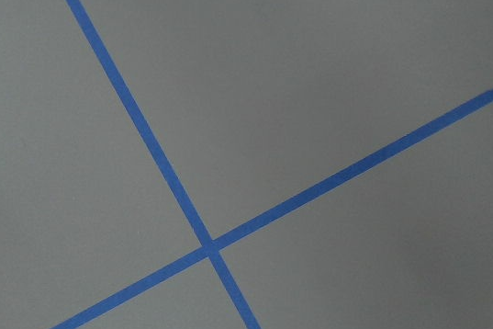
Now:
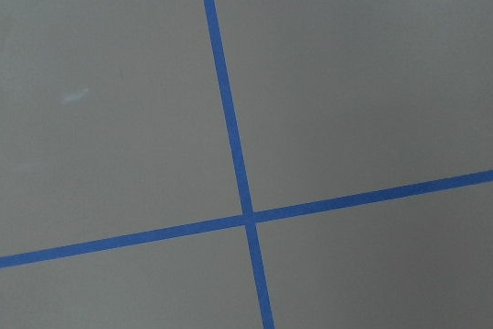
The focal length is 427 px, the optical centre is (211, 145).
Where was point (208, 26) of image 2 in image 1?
[98, 57]
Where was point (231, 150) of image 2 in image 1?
[168, 182]
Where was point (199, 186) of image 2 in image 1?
[147, 231]
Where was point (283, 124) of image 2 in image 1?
[213, 137]
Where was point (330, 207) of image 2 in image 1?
[290, 208]
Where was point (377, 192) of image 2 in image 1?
[335, 176]
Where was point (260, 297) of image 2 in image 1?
[248, 324]
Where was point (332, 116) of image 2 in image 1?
[262, 111]
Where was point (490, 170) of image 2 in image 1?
[447, 113]
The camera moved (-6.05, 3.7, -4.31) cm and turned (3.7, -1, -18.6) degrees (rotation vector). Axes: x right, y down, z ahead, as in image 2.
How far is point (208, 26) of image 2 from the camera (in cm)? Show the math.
Same point in image 1: (98, 57)
Lens distortion: small
With the camera's turn undone = (98, 57) rotated by (-3.7, 1, 18.6) degrees = (136, 56)
Disparity in x = 136 - 208 = -72 px
Pixels from centre = 136 - 211 = -75 px
Depth = (focal length * move right - pixels from centre * move ahead) / disparity = (427 * (-6.05) - (-75) * (-4.31)) / (-72) = (-2583.35 - 323.25) / (-72) = -2906.6 / (-72) = 40.4 cm
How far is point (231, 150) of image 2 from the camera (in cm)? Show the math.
Same point in image 1: (168, 182)
Lens distortion: small
With the camera's turn undone = (168, 182) rotated by (-3.7, 1, 18.6) degrees = (161, 195)
Disparity in x = 161 - 231 = -70 px
Pixels from centre = 161 - 211 = -50 px
Depth = (focal length * move right - pixels from centre * move ahead) / disparity = (427 * (-6.05) - (-50) * (-4.31)) / (-70) = (-2583.35 - 215.5) / (-70) = -2798.85 / (-70) = 40.0 cm
